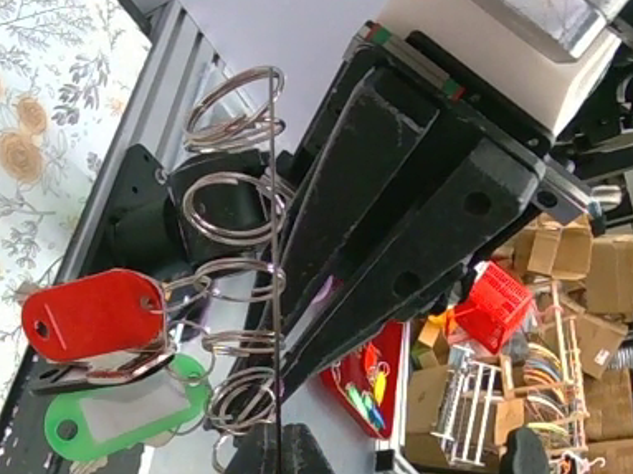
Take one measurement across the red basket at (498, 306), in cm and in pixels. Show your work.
True size ≈ 35.0 cm
Edge pixels: (471, 335), (515, 279)
Size in the image = sqrt((515 - 471)^2 + (335 - 279)^2) = 71 px
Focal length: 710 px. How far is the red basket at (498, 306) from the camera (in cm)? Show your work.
Depth = focal length * true size / size in the image = 710 * 35.0 / 71 = 350.0 cm
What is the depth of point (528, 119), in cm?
19.2
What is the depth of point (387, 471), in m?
0.91
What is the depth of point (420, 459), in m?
2.95
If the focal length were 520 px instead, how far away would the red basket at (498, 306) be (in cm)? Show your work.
Depth = focal length * true size / size in the image = 520 * 35.0 / 71 = 256.3 cm
